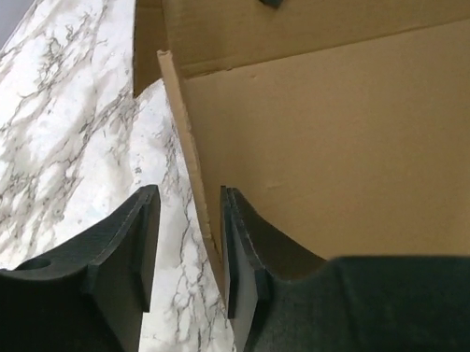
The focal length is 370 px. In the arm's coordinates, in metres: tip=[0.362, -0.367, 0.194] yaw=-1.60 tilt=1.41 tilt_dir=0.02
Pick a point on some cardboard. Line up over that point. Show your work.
Cardboard: pixel (345, 105)
Where the gripper would land: (254, 277)
Offset right in the image ≈ 0.074 m
Offset up in the image ≈ 0.065 m
Image right, in the arm's axes = (cos(yaw), sin(yaw)) = (cos(-1.60), sin(-1.60)) = (-0.029, -1.000)
Image up, in the arm's axes = (-sin(yaw), cos(yaw)) = (1.000, -0.029)
Move = offset right × image right + offset up × image up = 0.074 × (-0.029, -1.000) + 0.065 × (1.000, -0.029) = (0.063, -0.076) m
Target = tip + move = (0.362, -0.367) + (0.063, -0.076) = (0.425, -0.443) m
Distance to move = √(0.063² + (-0.076)²) = 0.099 m
Lined up already (within 0.02 m)? 0.099 ≥ 0.02, so no
